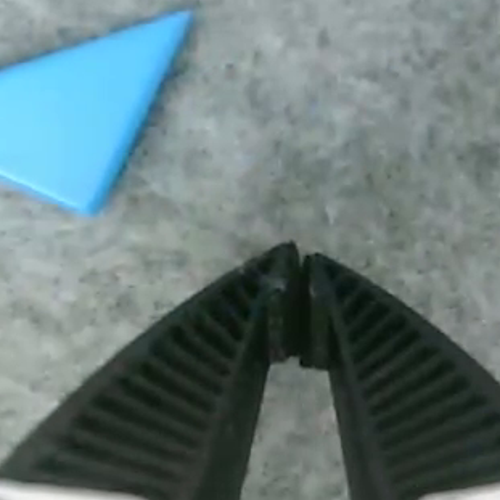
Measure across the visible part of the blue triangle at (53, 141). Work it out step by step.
Physical size ≈ 2.3 cm
Endpoints: (27, 60), (77, 213)
Apparent size = √((77 − 27)² + (213 − 60)²) = 161 px
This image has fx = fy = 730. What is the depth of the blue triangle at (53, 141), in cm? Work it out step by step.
Distance from the camera = focal length × physical size / apparent size = 730 × 2.3 / 161 = 10.4 cm
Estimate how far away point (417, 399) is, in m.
0.090
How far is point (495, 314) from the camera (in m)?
0.127
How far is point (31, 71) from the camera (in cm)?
10.5
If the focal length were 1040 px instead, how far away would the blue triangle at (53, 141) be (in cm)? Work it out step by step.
Distance from the camera = focal length × physical size / apparent size = 1040 × 2.3 / 161 = 14.9 cm
